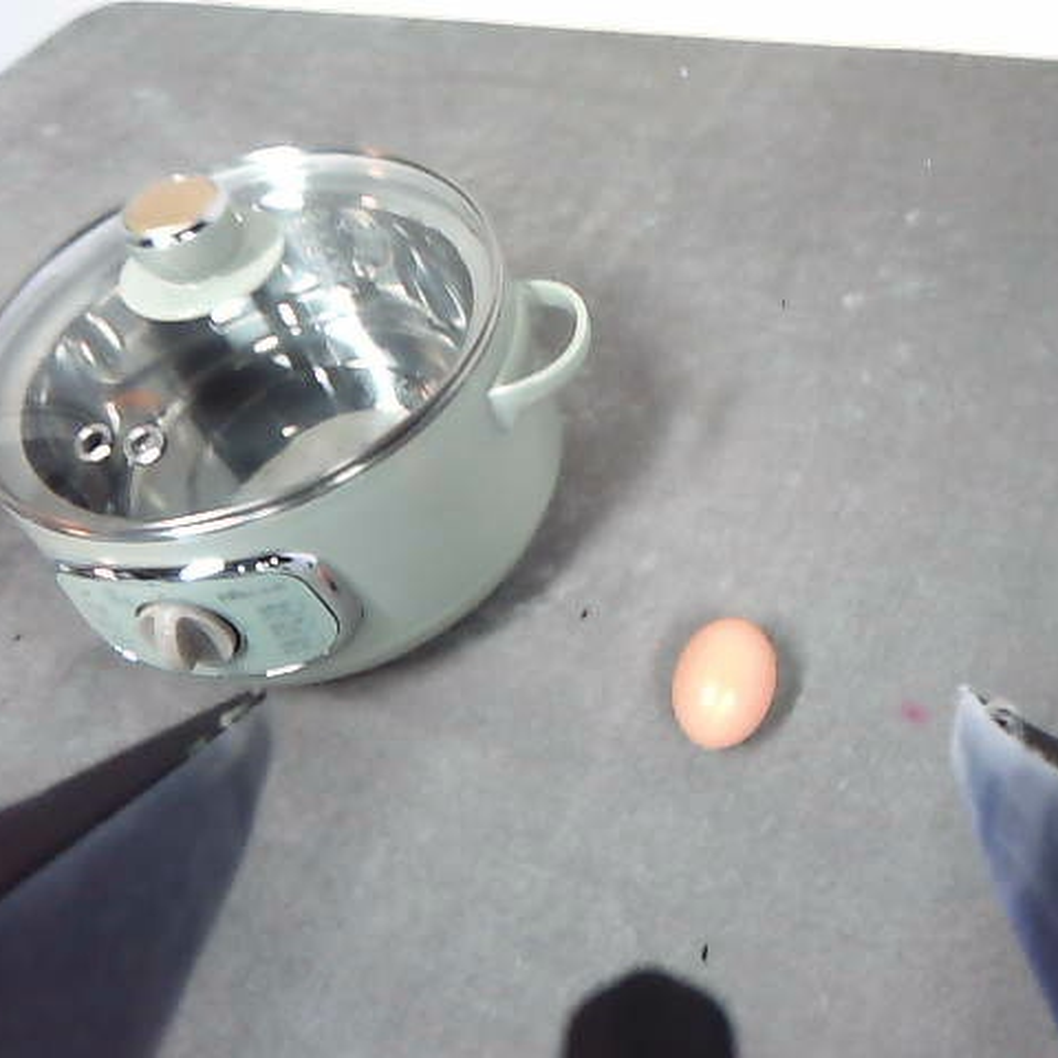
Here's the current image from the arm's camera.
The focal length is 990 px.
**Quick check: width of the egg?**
0.045m.

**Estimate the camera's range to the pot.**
0.421m.

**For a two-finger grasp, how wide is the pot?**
0.224m.

